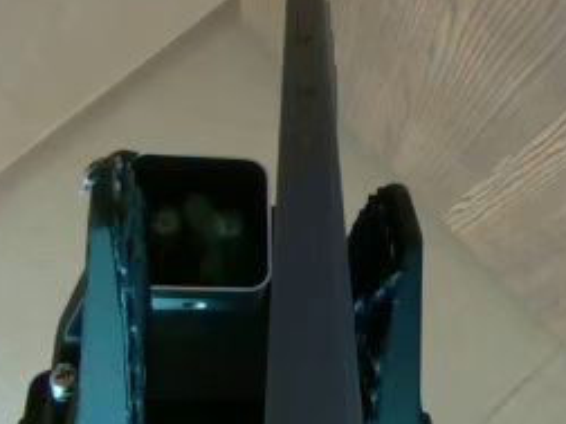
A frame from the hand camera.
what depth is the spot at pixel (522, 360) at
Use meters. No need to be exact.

I'd estimate 0.94 meters.

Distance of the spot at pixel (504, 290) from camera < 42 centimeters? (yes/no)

No

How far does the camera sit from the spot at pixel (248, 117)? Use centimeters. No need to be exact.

Its depth is about 97 centimeters.

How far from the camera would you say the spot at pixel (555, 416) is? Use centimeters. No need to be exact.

Depth: 92 centimeters.

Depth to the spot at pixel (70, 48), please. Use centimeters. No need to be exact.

Roughly 80 centimeters.

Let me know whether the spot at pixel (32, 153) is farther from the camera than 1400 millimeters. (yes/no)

No

